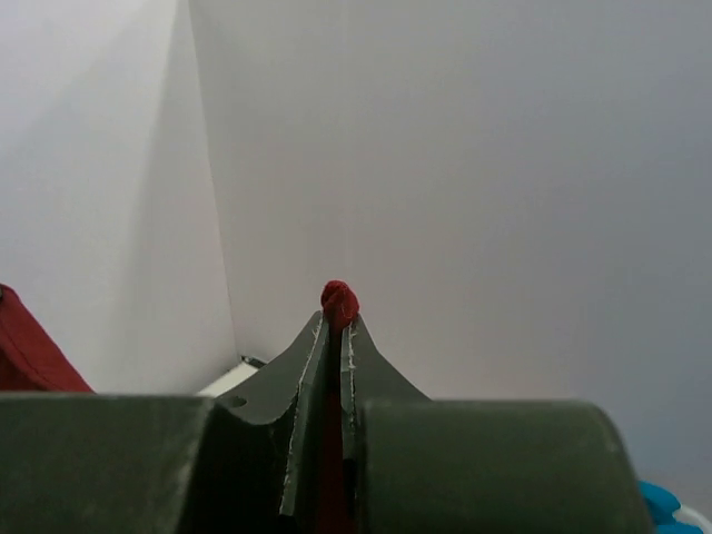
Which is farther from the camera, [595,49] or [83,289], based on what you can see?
[83,289]

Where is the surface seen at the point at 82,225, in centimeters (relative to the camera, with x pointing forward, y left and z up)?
(82.9, 52.5, 9.3)

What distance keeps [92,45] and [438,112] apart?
637mm

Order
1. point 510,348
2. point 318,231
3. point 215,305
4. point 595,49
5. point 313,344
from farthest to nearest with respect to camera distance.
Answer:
point 215,305
point 318,231
point 510,348
point 595,49
point 313,344

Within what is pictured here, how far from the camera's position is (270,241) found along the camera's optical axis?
1.06m

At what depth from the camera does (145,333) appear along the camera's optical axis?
99.3cm

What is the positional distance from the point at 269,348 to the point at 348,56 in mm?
774

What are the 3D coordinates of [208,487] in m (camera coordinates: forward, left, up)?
(0.033, 0.011, -0.016)

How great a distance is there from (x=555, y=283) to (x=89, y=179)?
87.1 centimetres

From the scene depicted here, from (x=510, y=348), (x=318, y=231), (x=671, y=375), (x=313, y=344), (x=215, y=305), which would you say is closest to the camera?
(x=313, y=344)

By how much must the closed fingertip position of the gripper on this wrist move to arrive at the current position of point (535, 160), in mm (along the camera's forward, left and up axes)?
(533, -289, 194)

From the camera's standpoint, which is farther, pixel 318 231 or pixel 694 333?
pixel 318 231

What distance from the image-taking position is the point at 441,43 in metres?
0.70

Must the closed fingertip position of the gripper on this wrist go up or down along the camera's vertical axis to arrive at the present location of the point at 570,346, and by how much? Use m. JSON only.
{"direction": "down", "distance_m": 0.110}

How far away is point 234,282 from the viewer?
1185 mm

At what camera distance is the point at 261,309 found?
1.17 m

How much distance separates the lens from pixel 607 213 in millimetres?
652

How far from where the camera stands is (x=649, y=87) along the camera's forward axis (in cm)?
57.8

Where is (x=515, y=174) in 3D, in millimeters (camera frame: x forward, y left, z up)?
(706, -259, 162)

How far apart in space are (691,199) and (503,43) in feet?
1.14

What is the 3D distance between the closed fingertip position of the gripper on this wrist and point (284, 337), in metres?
1.04

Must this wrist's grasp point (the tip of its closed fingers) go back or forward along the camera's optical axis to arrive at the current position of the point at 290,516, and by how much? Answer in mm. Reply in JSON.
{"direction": "back", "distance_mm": 83}

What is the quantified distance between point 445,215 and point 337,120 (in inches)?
11.08

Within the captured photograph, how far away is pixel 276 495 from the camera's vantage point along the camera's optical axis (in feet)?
0.19

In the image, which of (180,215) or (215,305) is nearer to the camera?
(180,215)

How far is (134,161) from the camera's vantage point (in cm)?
89.1

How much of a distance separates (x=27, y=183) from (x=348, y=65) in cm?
59.7
